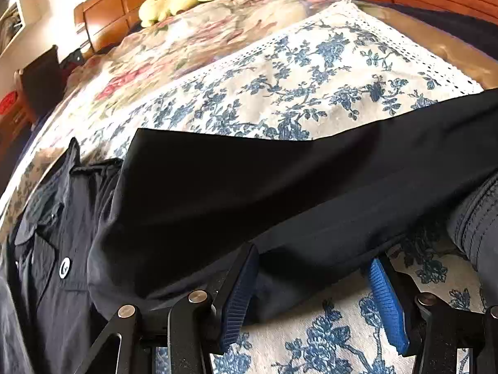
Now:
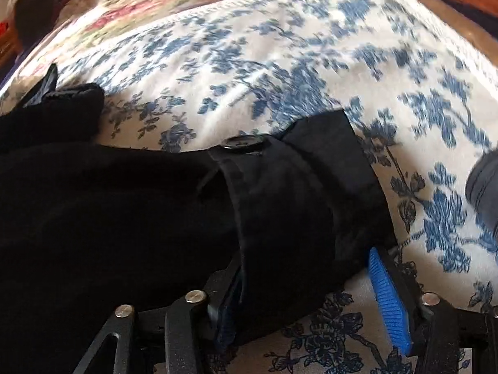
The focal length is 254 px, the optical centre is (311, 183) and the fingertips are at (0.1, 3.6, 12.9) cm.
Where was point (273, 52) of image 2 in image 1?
[263, 110]
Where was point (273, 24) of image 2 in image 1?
[261, 81]
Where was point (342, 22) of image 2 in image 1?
[322, 66]
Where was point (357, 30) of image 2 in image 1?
[335, 72]
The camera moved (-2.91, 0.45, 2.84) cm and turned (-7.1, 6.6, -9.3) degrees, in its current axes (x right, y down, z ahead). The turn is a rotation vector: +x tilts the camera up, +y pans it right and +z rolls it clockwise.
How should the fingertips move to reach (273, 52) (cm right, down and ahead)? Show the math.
Match in image 1: (263, 110)
Lens distortion: too large to triangulate
Depth ≈ 21.8 cm
Right of the camera ≈ -3.6 cm
Down from the camera ≈ -12.6 cm
Offset = (right, down, depth) - fingertips = (-3.6, -12.6, 21.8) - (0.1, 3.6, 12.9) = (-3.7, -16.2, 8.9) cm
Would the fingertips close on that exact spot? no
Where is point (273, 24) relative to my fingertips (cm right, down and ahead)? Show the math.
Match in image 1: (261, 81)
Lens distortion: too large to triangulate
Depth ≈ 25.8 cm
Right of the camera ≈ -4.6 cm
Down from the camera ≈ -19.0 cm
Offset = (right, down, depth) - fingertips = (-4.6, -19.0, 25.8) - (0.1, 3.6, 12.9) = (-4.7, -22.6, 12.9) cm
Would the fingertips close on that exact spot? no
